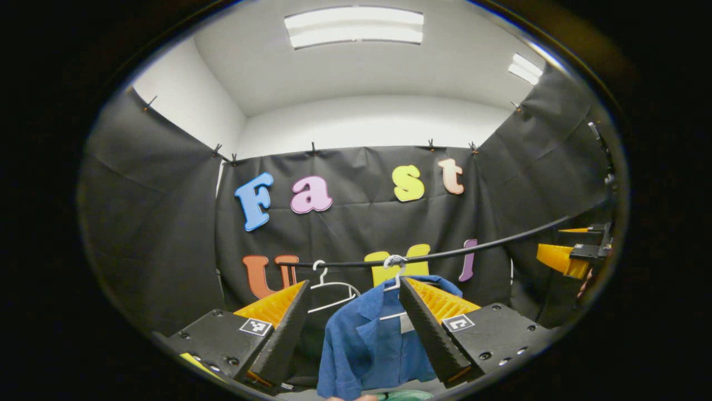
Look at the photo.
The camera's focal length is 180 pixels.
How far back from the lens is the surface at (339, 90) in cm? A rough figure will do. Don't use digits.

one hundred ninety-six centimetres

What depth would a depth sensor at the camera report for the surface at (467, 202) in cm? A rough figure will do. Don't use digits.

eighty-five centimetres

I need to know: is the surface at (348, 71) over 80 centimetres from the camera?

yes

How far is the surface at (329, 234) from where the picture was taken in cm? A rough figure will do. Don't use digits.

eighty centimetres

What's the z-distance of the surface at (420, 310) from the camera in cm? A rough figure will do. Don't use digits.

nine centimetres

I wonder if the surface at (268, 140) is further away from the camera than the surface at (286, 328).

yes

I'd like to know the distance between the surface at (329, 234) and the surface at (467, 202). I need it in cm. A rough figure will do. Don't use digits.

seventy-seven centimetres

